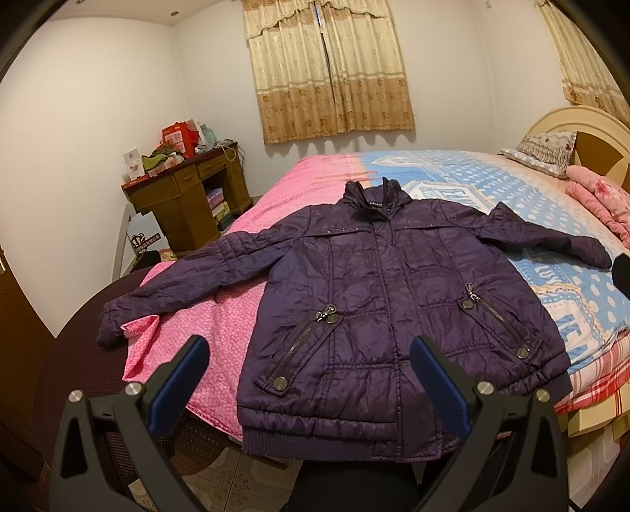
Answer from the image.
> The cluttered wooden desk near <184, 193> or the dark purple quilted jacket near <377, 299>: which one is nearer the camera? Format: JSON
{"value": "dark purple quilted jacket"}
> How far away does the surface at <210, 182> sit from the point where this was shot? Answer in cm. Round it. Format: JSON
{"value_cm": 198}
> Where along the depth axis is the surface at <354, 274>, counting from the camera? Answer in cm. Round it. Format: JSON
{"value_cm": 37}
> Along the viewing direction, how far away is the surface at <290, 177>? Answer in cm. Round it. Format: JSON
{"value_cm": 102}
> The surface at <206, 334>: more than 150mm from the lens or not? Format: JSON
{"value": true}
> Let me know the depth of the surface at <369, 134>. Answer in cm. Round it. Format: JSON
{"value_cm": 191}
